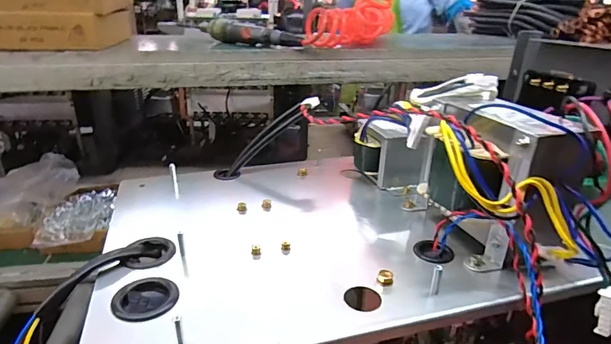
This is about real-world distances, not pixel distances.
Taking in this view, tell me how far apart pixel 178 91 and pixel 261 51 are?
677mm

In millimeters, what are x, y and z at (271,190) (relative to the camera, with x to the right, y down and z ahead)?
(-37, 20, 432)

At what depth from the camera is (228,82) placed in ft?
2.18

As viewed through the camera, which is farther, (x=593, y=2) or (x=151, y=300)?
(x=593, y=2)

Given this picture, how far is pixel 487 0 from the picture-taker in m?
0.96

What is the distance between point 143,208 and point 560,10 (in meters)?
0.84

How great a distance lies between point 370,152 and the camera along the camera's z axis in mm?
413

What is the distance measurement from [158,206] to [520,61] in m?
0.47

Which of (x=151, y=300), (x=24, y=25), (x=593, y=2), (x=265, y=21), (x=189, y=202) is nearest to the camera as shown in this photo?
(x=151, y=300)

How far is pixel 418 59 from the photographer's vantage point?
0.69m

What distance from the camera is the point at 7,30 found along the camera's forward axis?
0.59 metres

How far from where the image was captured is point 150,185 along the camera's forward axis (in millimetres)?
412

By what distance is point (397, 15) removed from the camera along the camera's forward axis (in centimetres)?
161.6

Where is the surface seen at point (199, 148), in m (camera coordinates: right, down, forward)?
(-0.344, -0.075, 1.273)

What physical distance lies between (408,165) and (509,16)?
661mm

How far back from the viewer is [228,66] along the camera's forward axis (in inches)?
25.64

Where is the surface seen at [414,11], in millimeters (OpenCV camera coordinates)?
(431, -640, 1624)

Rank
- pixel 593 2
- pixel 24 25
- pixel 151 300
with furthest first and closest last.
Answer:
pixel 593 2, pixel 24 25, pixel 151 300

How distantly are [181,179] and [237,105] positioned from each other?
2.755 ft

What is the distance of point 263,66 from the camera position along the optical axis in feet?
2.17

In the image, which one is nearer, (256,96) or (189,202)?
(189,202)

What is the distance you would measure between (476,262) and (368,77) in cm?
45.9

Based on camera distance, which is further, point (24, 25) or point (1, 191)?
point (1, 191)
